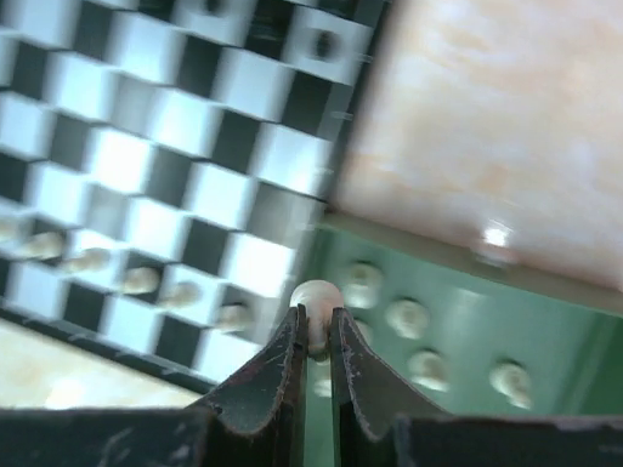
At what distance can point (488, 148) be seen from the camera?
26.9 cm

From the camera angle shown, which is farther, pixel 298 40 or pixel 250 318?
pixel 250 318

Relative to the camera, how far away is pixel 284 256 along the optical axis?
0.913ft

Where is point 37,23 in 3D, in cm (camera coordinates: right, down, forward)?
(-15.4, -11.8, 27.8)

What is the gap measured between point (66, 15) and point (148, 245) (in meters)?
0.136

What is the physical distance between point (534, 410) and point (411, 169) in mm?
170

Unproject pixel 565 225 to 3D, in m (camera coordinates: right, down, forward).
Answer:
(0.148, -0.005, 0.269)

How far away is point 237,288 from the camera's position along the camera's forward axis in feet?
0.935

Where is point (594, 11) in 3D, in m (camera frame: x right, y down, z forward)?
(0.152, -0.120, 0.251)

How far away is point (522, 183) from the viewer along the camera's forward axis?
0.883 feet

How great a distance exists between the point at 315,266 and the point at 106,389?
0.563 feet

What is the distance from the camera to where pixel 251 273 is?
0.282m

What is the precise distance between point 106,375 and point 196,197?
0.476 feet

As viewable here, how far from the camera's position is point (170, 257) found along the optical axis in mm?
287

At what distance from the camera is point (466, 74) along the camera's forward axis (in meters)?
0.265

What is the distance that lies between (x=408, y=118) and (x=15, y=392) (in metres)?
0.324

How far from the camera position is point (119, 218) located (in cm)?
28.8

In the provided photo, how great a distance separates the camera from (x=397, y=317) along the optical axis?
0.946 ft

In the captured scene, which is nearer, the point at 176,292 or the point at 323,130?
the point at 323,130
